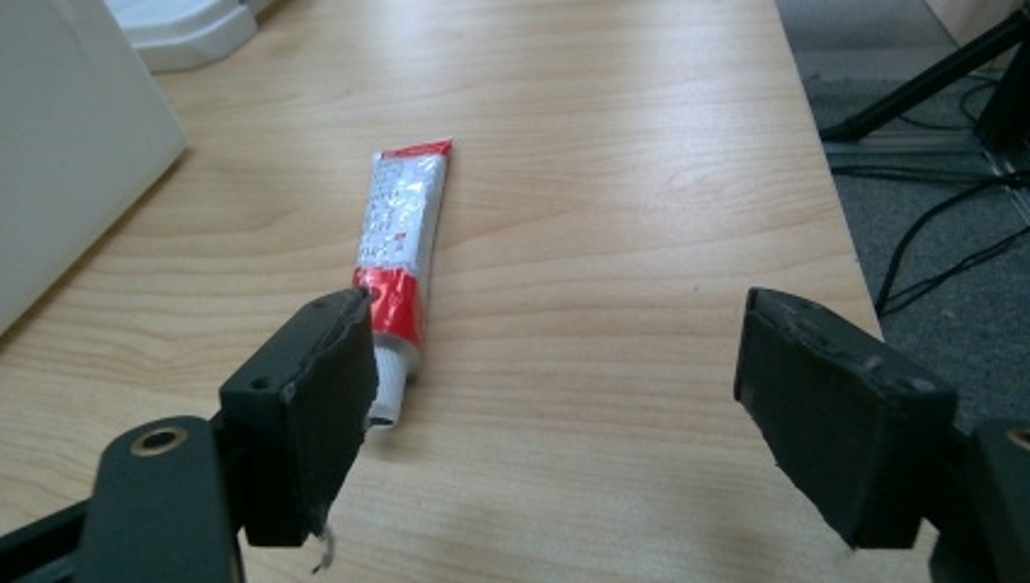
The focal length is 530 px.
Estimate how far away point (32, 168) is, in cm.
18.4
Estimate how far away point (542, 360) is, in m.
0.144
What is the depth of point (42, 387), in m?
0.166
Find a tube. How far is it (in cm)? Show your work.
Position in the image: (402, 244)
Edge pixels: (353, 275), (428, 285)
Apparent size = √((428 − 353)² + (285 − 275)²) = 76 px
Real size ≈ 2.2 cm
Depth = focal length × real size ÷ apparent size = 530 × 2.2 ÷ 76 = 15.3 cm
